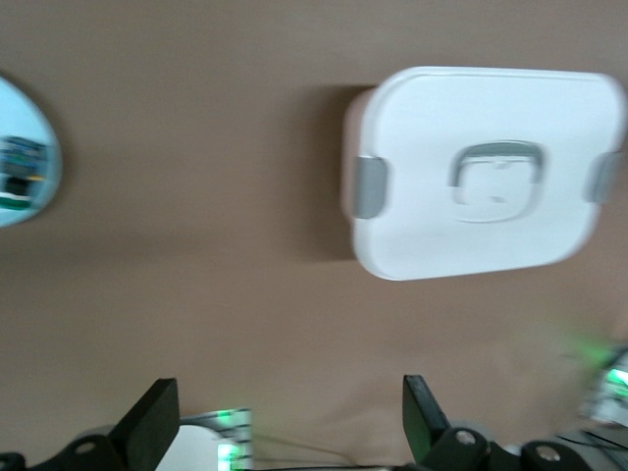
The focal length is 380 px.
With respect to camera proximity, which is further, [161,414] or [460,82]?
[460,82]

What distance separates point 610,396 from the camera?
0.942m

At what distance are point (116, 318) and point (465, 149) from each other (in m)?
0.518

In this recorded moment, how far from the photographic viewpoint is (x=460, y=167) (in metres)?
0.419

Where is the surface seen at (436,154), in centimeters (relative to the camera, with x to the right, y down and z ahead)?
(12.7, -9.1, 40.5)

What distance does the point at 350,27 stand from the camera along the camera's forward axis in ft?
1.571

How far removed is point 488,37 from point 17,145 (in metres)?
0.609

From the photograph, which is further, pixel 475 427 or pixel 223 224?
pixel 475 427

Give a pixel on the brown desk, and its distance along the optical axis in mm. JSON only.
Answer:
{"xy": [196, 293], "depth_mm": 565}

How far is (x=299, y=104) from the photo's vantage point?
49.9 cm

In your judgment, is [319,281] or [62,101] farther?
[319,281]

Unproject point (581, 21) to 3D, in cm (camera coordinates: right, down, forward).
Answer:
(38.5, -31.9, 55.1)

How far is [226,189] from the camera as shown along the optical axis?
51.8 centimetres

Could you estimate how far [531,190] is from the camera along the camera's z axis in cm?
45.7

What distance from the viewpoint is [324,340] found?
0.656 meters

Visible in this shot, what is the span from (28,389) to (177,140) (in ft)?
1.416

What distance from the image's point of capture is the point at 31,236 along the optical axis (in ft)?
1.573

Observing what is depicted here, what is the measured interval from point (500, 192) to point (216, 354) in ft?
1.576
